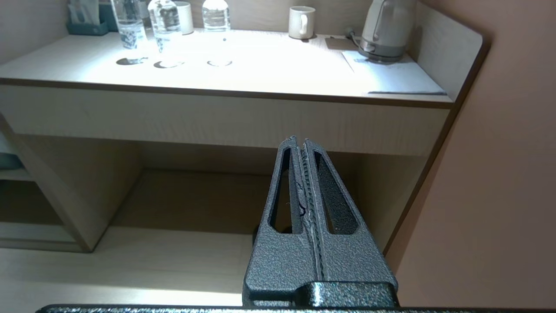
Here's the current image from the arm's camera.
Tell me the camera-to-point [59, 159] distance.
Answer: around 93.5 cm
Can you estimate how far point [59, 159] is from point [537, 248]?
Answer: around 125.6 cm
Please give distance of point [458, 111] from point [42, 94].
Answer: around 100.3 cm
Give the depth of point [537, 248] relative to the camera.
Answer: around 44.2 cm
